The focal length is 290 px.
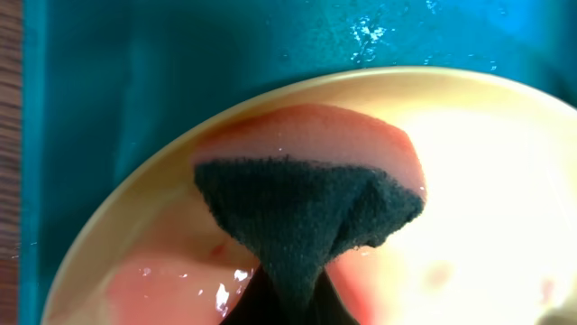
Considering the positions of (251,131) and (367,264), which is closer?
(251,131)

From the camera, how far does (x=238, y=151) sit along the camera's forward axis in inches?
2.79

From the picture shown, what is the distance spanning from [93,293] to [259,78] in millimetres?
82

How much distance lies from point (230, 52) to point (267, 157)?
0.028 m

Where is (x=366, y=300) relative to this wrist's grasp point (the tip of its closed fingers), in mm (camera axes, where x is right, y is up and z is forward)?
(29, -16, 10)

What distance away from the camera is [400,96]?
3.00 inches

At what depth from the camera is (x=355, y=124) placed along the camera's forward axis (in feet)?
0.246

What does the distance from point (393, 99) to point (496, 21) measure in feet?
0.127

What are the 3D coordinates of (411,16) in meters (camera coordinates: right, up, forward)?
(0.033, 0.039, 0.078)

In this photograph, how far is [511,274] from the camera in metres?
0.104

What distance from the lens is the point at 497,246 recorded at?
0.099 m

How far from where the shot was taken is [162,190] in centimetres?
8.0

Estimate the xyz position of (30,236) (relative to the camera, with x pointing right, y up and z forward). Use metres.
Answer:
(-0.078, -0.022, 0.088)

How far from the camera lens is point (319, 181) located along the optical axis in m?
0.066

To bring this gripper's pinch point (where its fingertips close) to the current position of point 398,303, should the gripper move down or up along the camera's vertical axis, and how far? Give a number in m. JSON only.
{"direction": "down", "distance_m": 0.018}

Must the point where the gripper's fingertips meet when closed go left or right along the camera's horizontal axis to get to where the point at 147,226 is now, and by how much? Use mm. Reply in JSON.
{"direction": "left", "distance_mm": 40}

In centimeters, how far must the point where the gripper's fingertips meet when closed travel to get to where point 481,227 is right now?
6.6

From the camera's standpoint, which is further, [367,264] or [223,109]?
[367,264]

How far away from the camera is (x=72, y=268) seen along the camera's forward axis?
3.35 inches

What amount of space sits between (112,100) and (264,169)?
0.147ft

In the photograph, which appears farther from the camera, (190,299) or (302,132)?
(190,299)

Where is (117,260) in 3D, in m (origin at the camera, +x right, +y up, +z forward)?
(-0.052, -0.029, 0.088)

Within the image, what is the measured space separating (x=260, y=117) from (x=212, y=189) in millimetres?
21

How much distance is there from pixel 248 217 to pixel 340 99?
37 millimetres

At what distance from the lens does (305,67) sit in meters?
0.075
